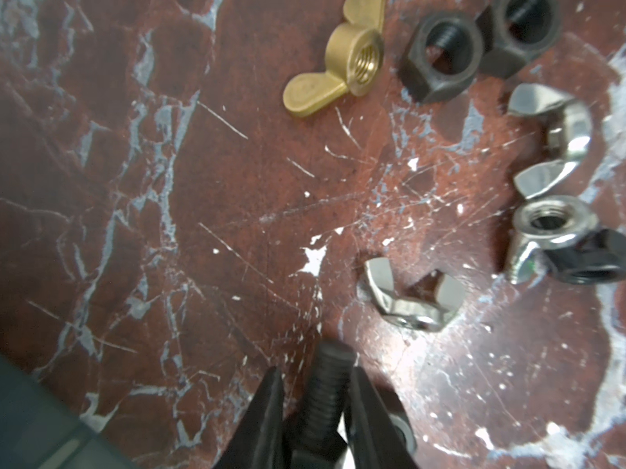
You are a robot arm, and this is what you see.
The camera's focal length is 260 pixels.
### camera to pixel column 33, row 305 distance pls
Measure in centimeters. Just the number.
10.4

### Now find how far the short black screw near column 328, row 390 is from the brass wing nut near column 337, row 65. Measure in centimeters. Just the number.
10.0

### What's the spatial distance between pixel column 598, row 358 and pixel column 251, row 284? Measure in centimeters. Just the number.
14.5

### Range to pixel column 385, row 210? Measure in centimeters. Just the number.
10.1

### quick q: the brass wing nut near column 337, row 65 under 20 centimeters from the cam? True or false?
true

